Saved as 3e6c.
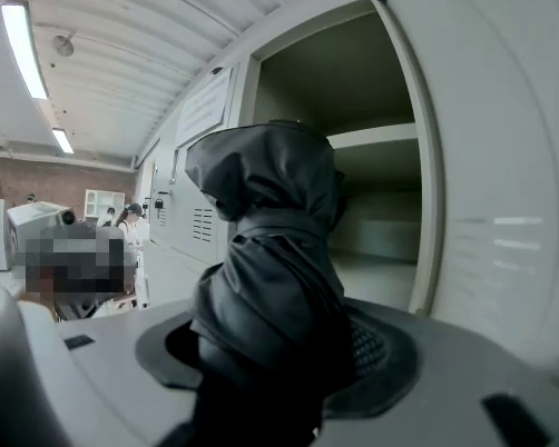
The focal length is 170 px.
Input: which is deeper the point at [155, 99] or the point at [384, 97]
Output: The point at [155, 99].
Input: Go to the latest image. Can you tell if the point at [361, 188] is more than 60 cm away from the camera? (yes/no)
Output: No.
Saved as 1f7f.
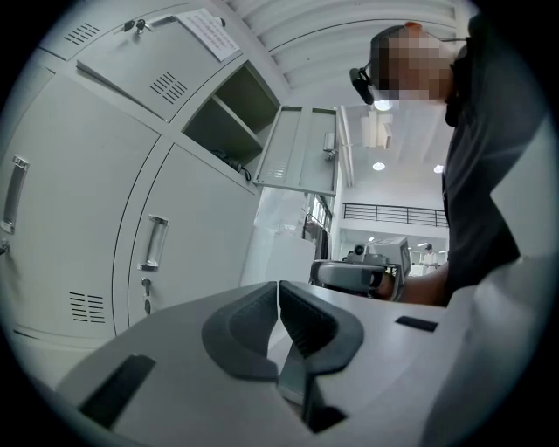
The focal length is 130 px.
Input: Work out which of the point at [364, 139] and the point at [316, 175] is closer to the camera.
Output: The point at [316, 175].
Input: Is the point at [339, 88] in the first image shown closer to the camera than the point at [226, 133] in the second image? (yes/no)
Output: Yes.
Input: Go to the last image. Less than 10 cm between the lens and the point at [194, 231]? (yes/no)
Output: No.
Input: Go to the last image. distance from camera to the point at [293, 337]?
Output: Approximately 8.4 cm.
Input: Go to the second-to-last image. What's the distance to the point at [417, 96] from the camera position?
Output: Approximately 10.3 cm.
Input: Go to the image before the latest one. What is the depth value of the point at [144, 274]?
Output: Approximately 60.2 cm.
